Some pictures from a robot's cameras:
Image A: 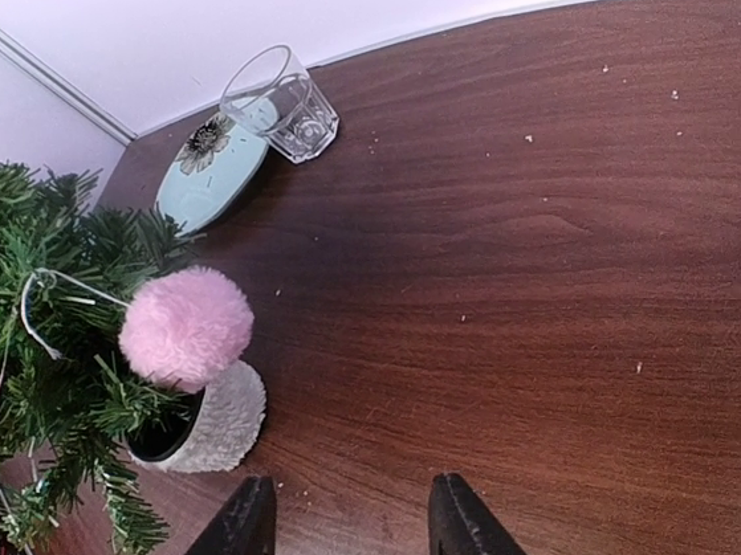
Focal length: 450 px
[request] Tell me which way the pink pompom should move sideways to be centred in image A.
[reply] Right
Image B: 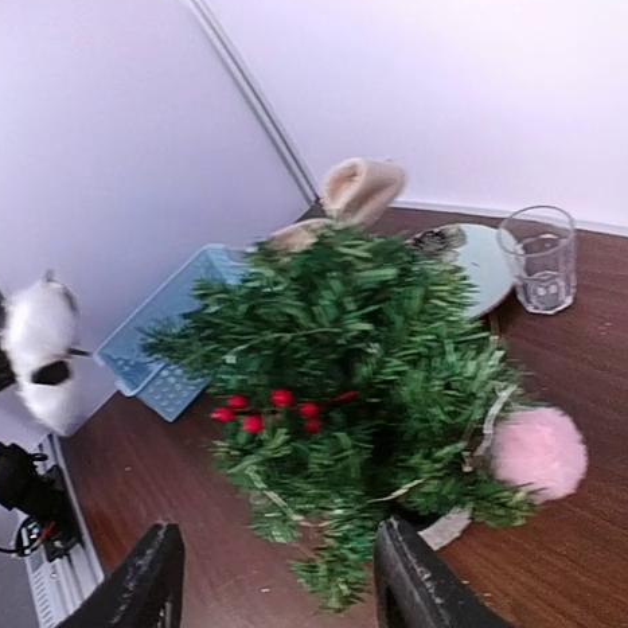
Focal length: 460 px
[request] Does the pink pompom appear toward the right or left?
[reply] Right
